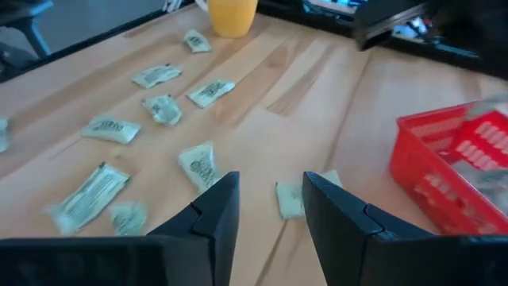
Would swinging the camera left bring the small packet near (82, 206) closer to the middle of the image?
yes
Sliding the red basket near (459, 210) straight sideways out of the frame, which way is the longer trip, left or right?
left
